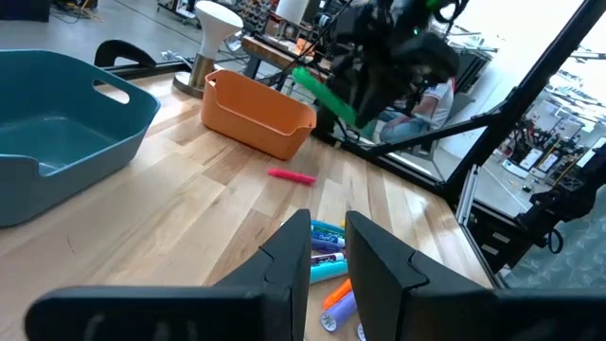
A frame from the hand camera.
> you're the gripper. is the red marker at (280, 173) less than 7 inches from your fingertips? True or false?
False.
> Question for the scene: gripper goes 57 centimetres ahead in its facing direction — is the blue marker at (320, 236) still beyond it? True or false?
False.
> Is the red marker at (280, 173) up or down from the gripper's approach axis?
Down.
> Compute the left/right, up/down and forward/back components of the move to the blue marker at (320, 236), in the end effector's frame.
Right: 0.4 inches, then down: 6.2 inches, then forward: 9.8 inches.
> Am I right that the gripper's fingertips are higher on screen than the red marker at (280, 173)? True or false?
False.
